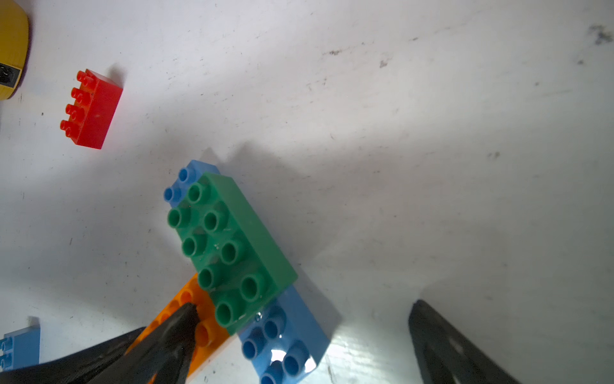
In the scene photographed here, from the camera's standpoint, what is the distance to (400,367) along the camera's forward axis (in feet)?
0.333

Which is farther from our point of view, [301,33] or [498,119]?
[301,33]

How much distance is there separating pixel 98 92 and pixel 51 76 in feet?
0.588

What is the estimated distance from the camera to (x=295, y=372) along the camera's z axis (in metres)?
0.095

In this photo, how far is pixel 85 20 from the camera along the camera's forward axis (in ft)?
0.833

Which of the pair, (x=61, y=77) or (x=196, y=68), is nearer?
(x=196, y=68)

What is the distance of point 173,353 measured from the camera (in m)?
0.080

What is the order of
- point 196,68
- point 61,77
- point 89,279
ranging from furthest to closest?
point 61,77, point 89,279, point 196,68

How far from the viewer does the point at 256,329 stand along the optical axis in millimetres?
106

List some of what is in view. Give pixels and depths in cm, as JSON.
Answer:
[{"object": "orange brick", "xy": [205, 332], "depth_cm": 9.3}, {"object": "green brick", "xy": [232, 248], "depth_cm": 9.6}, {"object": "blue brick", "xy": [285, 343], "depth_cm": 10.2}]

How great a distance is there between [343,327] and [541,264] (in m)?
0.088

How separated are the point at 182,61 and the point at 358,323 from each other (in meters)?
0.215

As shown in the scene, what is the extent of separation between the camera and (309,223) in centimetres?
12.4

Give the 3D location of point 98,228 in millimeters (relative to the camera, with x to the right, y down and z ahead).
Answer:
(-205, 36, 213)

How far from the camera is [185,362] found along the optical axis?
0.283 feet

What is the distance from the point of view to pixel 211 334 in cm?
9.1

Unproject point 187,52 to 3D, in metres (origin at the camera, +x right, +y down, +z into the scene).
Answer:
(-0.096, -0.103, 0.174)

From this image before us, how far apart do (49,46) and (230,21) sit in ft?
1.092
